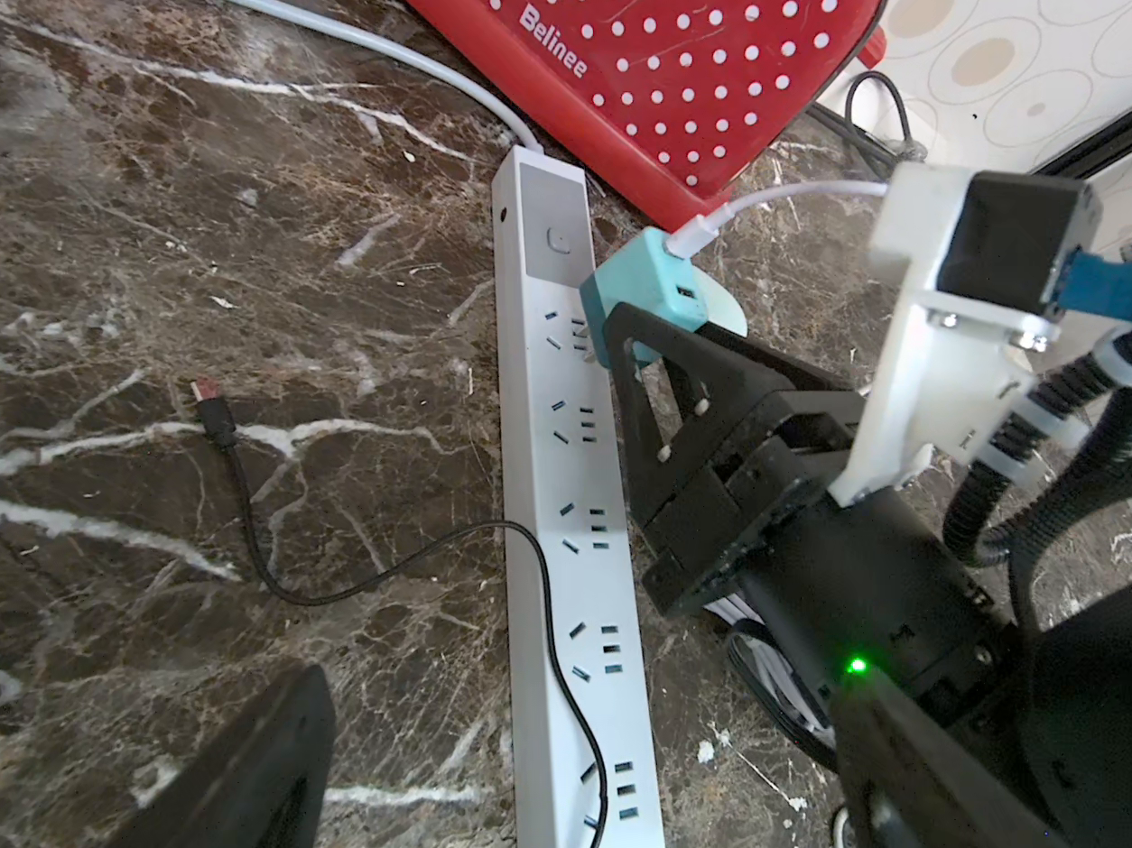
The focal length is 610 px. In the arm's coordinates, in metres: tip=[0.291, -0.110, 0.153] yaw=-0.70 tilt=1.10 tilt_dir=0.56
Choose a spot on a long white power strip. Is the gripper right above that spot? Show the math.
Long white power strip: at (557, 400)
Where the gripper would land: (354, 728)
Offset right in the picture ~ 0.057 m
Offset up in the picture ~ 0.114 m
Picture right, in the arm's axes = (cos(yaw), sin(yaw)) = (cos(-0.70), sin(-0.70)) = (0.765, -0.644)
Picture up, in the arm's axes = (-sin(yaw), cos(yaw)) = (0.644, 0.765)
Move = offset right * picture right + offset up * picture up = 0.057 * (0.765, -0.644) + 0.114 * (0.644, 0.765) = (0.117, 0.051) m
Target = tip + move = (0.291, -0.110) + (0.117, 0.051) = (0.408, -0.059) m
Distance to move = sqrt(0.117**2 + 0.051**2) = 0.128 m
Lined up (within 0.02 m)? 0.128 >= 0.02, so no
